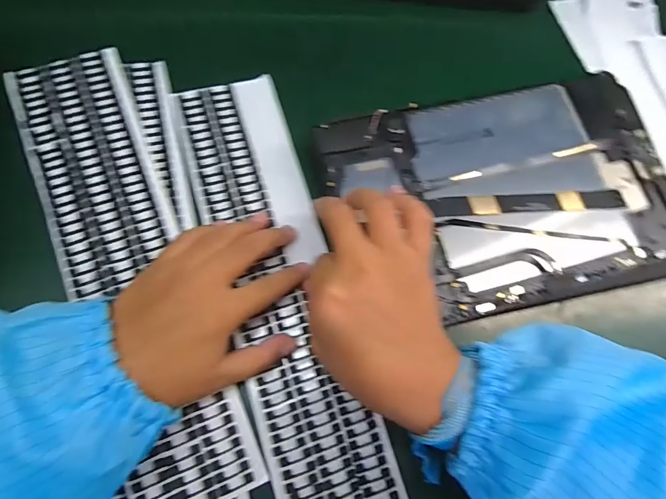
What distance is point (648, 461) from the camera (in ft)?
0.502

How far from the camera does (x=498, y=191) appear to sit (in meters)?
0.258

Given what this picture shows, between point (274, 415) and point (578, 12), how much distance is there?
420 millimetres

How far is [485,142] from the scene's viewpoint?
0.271 metres

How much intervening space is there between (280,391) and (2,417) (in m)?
0.128

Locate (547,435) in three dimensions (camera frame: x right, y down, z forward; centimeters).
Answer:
(9.0, 7.9, 15.1)

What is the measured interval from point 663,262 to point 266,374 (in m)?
0.278

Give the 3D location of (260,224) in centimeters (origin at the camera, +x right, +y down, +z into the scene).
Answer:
(-4.7, -1.5, 25.0)

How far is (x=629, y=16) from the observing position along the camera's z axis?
13.73 inches

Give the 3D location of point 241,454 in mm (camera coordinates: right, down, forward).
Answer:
(-53, 120, 217)

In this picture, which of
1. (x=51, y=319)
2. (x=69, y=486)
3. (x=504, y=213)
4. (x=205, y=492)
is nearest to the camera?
(x=69, y=486)

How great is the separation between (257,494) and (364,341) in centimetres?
11.8

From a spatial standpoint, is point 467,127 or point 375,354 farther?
point 467,127

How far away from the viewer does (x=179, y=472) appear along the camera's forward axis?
210mm

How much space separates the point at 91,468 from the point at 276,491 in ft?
0.319

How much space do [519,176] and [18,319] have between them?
0.300 meters

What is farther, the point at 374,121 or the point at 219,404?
the point at 374,121

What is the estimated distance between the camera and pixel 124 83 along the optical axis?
0.289 meters

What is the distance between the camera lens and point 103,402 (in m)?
0.178

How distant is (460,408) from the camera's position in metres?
0.171

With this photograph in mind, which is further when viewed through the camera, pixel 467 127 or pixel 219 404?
pixel 467 127

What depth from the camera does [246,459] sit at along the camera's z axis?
0.707 feet

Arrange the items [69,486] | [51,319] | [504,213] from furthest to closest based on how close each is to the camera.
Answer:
[504,213], [51,319], [69,486]
